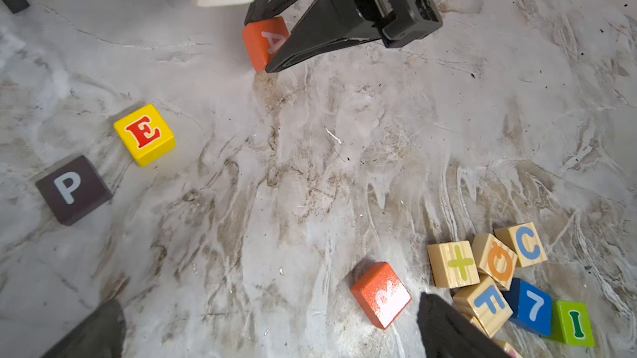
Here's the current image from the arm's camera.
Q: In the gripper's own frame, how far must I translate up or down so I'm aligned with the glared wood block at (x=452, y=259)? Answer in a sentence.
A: You'd move 0.086 m down.
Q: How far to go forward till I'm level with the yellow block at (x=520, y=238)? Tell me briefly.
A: Still 0.124 m.
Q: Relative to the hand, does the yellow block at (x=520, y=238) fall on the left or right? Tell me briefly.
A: Right, that's it.
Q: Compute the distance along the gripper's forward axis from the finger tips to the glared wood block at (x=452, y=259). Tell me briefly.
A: 0.101 m along the approach axis.
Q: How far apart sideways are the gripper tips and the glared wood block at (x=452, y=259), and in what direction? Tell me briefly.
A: Close to 0.136 m to the right.
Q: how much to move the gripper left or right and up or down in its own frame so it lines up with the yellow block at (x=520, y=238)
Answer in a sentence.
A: Go 0.204 m to the right and 0.087 m down.
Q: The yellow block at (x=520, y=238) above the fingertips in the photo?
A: Yes.
